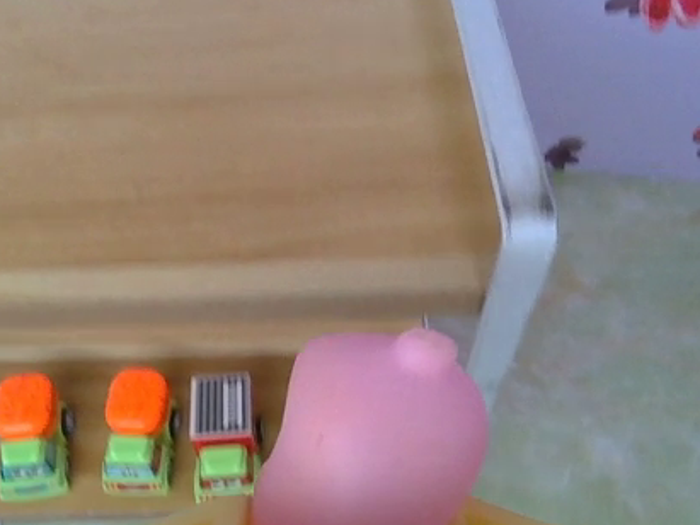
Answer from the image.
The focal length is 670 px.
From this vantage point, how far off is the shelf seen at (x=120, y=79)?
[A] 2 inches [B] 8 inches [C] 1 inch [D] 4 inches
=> B
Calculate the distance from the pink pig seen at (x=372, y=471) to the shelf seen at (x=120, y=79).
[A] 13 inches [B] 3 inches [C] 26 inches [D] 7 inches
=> D
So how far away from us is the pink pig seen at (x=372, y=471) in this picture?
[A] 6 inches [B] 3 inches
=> B
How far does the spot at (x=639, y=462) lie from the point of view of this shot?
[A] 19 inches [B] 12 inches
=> A
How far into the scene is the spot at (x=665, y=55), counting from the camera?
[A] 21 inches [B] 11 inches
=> A
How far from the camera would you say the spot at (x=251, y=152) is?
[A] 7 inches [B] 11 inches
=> A
